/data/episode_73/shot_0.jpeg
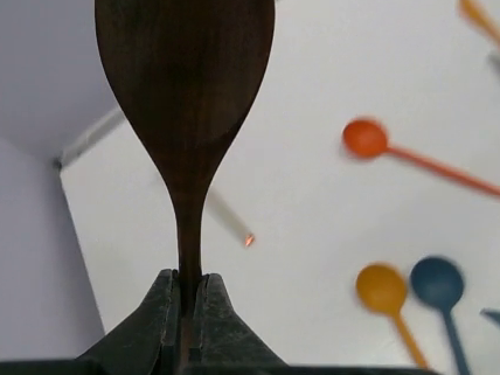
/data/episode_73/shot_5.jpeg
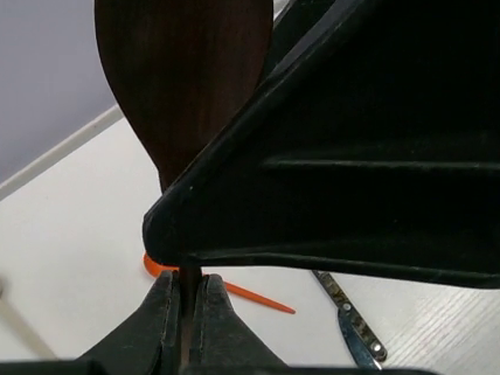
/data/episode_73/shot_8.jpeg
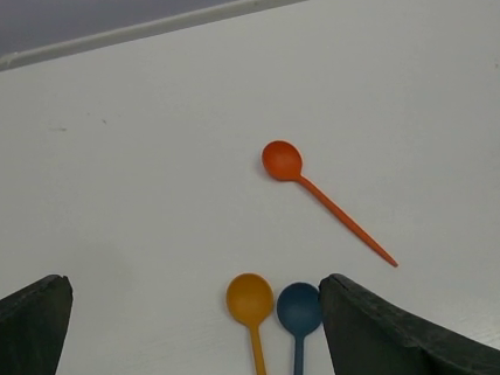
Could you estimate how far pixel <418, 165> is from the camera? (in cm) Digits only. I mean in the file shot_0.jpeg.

45.4

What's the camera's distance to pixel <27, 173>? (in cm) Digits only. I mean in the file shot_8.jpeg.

50.1

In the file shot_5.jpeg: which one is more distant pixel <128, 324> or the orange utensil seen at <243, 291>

orange utensil seen at <243, 291>

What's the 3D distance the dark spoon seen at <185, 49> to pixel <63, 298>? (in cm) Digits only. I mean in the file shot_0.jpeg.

50.9

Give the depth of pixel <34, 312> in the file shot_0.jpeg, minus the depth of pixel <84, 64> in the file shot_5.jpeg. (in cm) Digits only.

-17.4

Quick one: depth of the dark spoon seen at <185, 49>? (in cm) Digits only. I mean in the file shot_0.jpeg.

10.0

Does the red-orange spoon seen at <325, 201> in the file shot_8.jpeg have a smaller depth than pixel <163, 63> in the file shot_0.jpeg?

no

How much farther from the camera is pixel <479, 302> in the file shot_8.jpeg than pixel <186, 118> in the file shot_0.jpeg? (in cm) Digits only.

29.6

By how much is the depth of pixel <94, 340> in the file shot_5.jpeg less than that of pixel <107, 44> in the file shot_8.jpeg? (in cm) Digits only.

17.5

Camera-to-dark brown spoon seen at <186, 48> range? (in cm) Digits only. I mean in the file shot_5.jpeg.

10.1

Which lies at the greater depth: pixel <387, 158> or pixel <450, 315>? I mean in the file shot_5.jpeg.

pixel <450, 315>

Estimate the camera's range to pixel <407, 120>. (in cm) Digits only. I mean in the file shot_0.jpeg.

48.1

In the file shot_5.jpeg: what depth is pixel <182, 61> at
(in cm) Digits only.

10.2

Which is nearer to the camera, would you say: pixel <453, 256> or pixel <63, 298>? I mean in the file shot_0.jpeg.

pixel <453, 256>

